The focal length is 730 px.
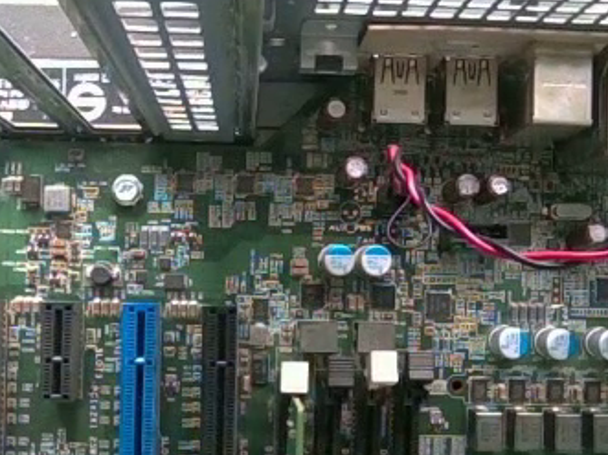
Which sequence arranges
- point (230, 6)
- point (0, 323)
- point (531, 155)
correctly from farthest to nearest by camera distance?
point (531, 155), point (0, 323), point (230, 6)

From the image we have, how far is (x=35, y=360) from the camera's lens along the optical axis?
0.18 metres

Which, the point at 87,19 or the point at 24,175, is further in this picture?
the point at 24,175

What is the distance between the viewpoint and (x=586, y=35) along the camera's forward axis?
6.59 inches

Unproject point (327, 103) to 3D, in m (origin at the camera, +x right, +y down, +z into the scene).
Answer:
(0.006, -0.031, 0.184)

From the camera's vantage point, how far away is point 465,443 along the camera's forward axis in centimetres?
19.2

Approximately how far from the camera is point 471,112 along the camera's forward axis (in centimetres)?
18.3

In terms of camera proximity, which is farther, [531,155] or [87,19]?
[531,155]

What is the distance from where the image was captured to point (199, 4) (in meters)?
0.10

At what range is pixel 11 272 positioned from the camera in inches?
7.31

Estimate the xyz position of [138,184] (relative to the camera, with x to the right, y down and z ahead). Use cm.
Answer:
(-4.3, -1.1, 18.9)

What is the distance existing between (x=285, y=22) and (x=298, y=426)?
0.291 feet

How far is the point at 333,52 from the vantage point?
6.71 inches

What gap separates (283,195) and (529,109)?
0.06 metres

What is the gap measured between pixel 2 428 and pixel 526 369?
5.48 inches

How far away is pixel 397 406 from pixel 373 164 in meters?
0.06

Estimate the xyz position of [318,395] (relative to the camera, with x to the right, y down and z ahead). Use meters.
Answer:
(0.004, 0.044, 0.186)

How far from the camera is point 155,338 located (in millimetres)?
180

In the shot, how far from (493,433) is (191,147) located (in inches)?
4.27

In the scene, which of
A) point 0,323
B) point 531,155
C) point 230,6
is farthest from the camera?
point 531,155

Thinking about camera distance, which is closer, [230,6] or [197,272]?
[230,6]

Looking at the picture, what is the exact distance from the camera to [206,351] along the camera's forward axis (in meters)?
0.18

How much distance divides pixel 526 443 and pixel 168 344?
0.10 meters
